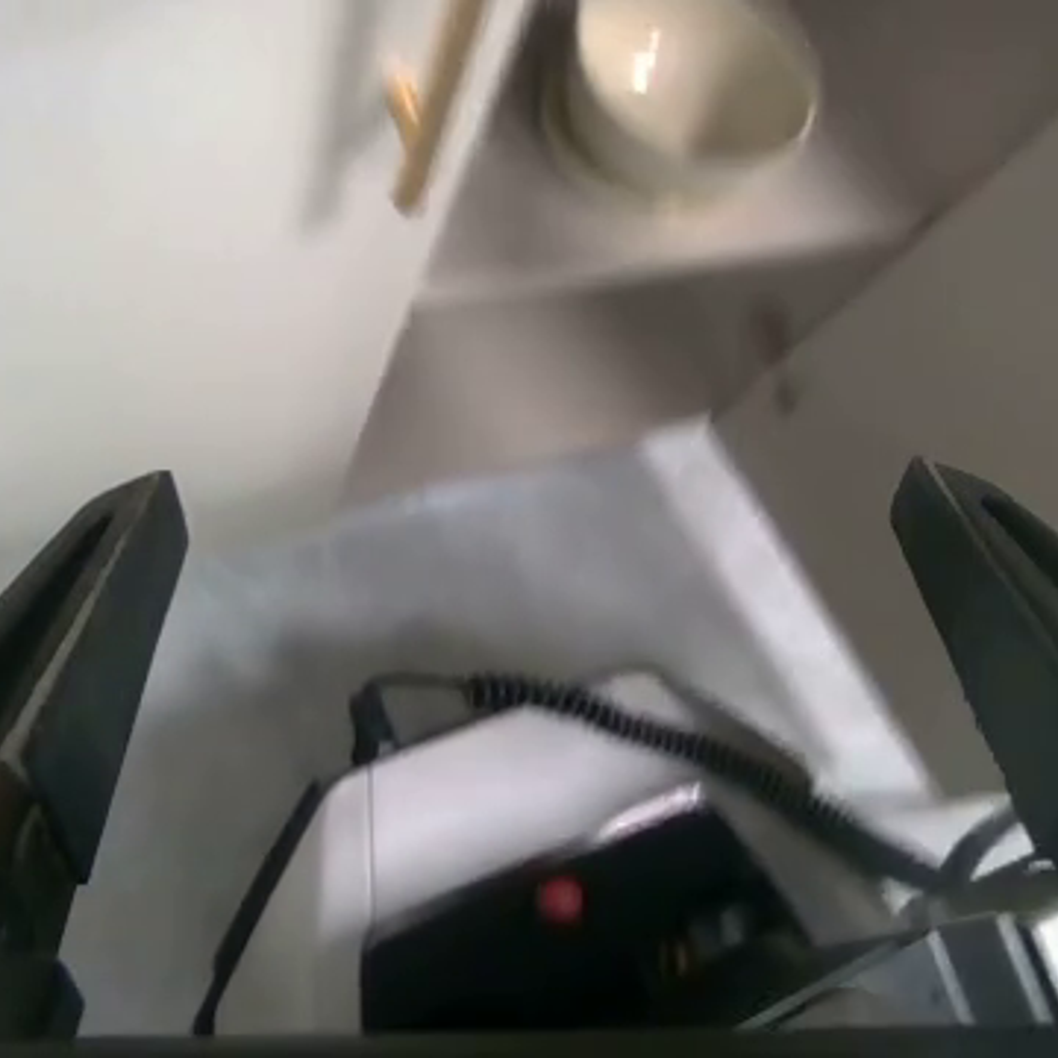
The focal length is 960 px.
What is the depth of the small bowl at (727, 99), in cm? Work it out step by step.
Physical span ≈ 14.5 cm
Edges: (565, 99), (818, 99)
Apparent span = 818 − 565 = 253 px
Depth = focal length × physical span ÷ apparent span = 960 × 14.5 ÷ 253 = 55.0 cm
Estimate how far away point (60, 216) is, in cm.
31.2
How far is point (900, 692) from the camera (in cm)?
79.9
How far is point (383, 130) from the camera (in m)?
0.335
